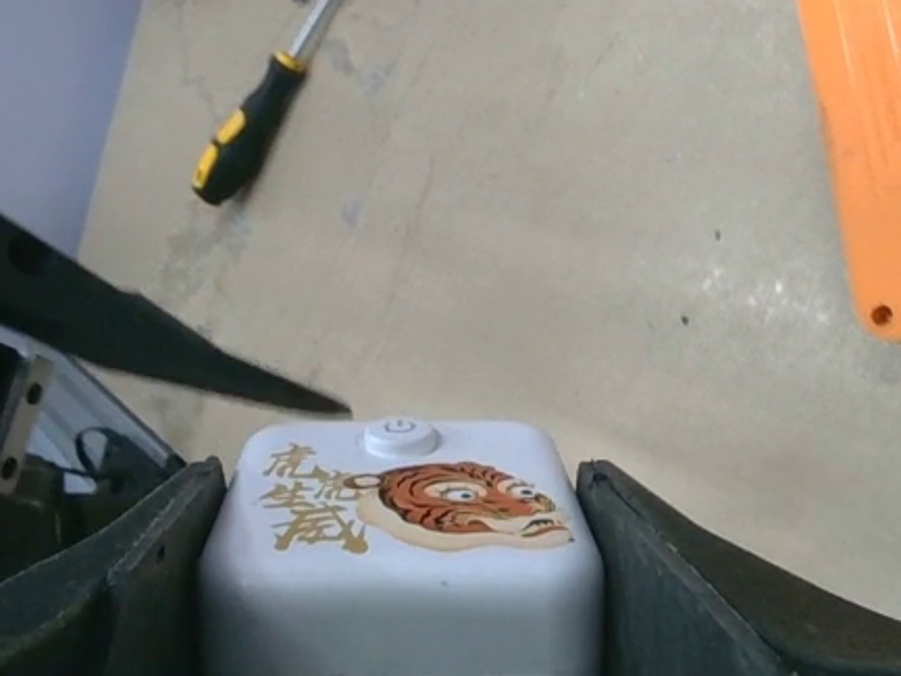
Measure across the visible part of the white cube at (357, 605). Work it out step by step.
True span ≈ 4.8 cm
Edge pixels: (202, 605), (600, 605)
Span in pixels = 600 - 202 = 398 px
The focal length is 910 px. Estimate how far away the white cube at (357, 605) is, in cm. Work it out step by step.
Depth = focal length × true span / span in pixels = 910 × 4.8 / 398 = 11.0 cm
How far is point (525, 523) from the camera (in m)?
0.116
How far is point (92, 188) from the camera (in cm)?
74.2
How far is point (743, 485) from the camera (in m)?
0.297
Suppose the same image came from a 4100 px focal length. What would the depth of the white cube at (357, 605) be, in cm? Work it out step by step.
Depth = focal length × true span / span in pixels = 4100 × 4.8 / 398 = 49.4 cm
